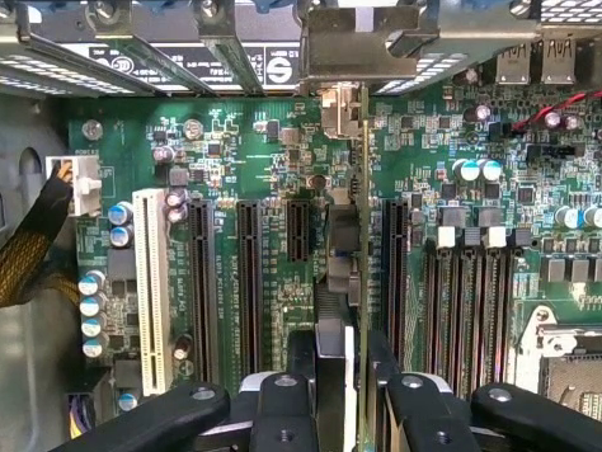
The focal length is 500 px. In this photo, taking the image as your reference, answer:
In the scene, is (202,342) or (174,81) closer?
(174,81)

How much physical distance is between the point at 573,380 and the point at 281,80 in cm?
18.5

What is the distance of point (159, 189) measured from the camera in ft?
0.669

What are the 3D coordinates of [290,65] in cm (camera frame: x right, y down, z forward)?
(-0.4, -6.6, 20.5)

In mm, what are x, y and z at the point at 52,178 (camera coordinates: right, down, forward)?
(-84, -16, 168)

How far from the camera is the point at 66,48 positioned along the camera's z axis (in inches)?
4.22

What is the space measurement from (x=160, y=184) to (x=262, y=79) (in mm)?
62

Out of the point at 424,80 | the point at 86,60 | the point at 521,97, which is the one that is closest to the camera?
the point at 86,60

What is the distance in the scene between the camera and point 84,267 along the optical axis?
0.214 m

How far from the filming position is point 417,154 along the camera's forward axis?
0.211 meters

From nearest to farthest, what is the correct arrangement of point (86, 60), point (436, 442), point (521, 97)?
point (436, 442)
point (86, 60)
point (521, 97)

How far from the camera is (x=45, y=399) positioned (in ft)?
0.662

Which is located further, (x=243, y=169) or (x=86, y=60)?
(x=243, y=169)

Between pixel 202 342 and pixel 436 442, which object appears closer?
pixel 436 442

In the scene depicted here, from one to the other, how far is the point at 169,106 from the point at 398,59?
125 mm

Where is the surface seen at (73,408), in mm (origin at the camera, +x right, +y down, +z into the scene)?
(-90, 72, 197)

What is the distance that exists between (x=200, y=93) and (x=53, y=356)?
0.126 metres

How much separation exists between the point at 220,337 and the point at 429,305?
92 mm

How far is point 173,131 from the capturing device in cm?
20.8

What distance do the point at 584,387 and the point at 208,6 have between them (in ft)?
0.749

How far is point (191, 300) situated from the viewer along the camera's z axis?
0.216 m

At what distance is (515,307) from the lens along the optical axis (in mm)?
221

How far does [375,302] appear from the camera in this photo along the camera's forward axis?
0.219 meters
